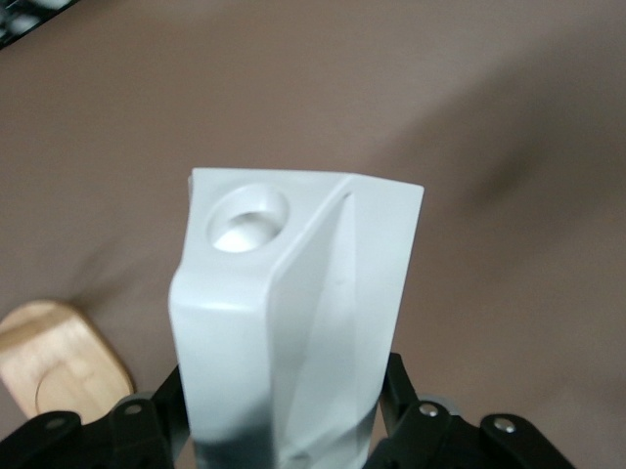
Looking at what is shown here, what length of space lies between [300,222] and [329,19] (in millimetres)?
529

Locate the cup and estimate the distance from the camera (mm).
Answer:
(293,322), 104 mm

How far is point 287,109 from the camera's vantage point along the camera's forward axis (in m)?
0.530

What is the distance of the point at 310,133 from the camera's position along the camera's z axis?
53.4cm

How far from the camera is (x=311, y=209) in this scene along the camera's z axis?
9.7cm

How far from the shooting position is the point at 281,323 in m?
0.094

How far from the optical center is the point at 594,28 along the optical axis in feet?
1.803

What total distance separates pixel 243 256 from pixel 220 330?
17mm

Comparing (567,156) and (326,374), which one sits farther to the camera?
(567,156)

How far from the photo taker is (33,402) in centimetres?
51.6

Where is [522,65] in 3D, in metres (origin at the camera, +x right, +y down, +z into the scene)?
(0.300, -0.251, 0.546)

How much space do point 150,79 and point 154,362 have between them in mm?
394

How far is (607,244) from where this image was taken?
1.859ft

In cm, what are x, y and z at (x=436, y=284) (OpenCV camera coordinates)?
(17.7, 6.8, 55.4)

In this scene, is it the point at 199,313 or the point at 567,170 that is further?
the point at 567,170

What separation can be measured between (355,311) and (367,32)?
20.25 inches

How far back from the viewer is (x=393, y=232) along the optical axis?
0.133 m

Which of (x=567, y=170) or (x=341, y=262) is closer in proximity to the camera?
(x=341, y=262)
